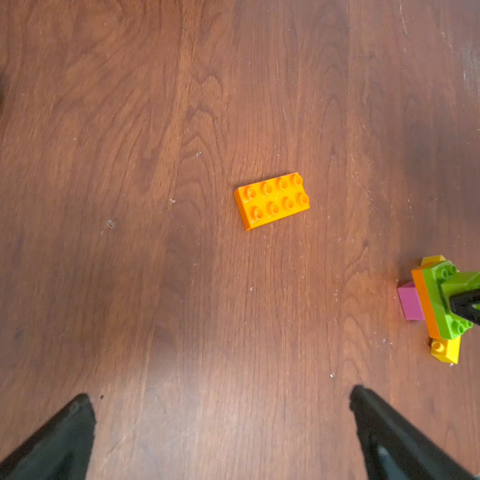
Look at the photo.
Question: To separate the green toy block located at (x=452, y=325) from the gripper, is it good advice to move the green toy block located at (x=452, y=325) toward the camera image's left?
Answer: no

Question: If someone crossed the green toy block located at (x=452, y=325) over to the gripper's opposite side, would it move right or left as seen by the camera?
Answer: left

